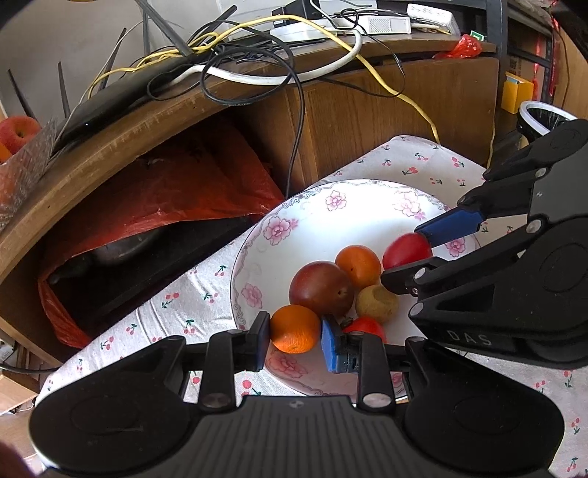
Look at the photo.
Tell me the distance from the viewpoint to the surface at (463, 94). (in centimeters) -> ~31.7 cm
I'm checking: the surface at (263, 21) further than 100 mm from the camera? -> yes
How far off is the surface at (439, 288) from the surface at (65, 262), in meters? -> ~0.347 m
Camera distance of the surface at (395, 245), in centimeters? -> ~16.5 cm
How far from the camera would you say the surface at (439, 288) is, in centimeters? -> ~10.7 cm
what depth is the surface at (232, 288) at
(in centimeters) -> ~18.7 cm
